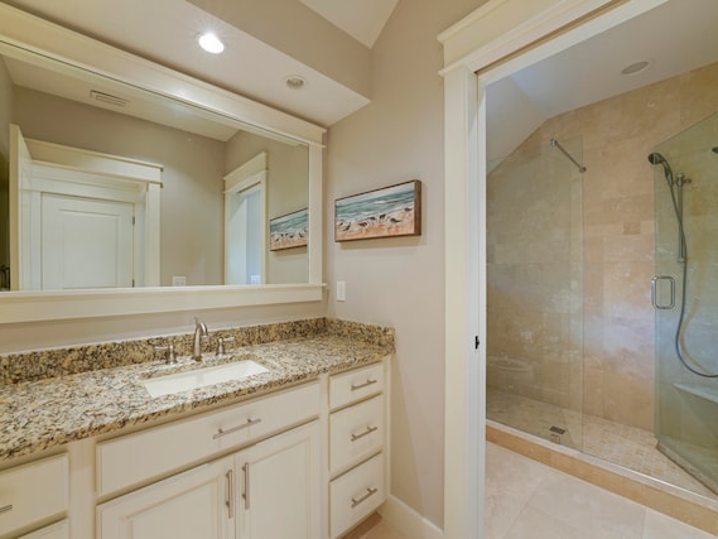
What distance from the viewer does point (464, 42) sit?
1336 mm

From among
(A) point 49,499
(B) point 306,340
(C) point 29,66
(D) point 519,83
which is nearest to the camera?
(A) point 49,499

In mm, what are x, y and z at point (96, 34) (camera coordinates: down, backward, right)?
(-937, -1271, -1049)

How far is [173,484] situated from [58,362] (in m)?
0.67

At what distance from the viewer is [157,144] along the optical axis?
150cm

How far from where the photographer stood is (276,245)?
1901 mm

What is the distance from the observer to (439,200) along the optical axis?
4.79 ft

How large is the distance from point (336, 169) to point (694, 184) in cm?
240

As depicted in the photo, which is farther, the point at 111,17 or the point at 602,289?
the point at 602,289

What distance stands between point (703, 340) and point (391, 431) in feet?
7.22

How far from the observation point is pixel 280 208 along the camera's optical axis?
1921 mm

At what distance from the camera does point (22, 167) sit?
118 cm

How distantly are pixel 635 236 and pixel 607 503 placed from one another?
71.1 inches

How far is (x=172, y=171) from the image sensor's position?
1.56m

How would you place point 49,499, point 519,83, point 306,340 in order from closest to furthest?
1. point 49,499
2. point 306,340
3. point 519,83

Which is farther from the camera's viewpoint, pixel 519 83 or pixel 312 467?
pixel 519 83

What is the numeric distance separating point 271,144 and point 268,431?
1.48 m

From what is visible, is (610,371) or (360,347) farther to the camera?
(610,371)

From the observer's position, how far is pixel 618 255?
2.48 meters

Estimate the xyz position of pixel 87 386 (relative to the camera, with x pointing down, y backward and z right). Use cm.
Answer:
(40, -109, -93)

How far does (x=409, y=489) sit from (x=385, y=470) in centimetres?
14

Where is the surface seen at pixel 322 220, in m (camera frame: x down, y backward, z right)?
(-0.31, -2.05, -0.24)

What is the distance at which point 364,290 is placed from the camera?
1817 mm
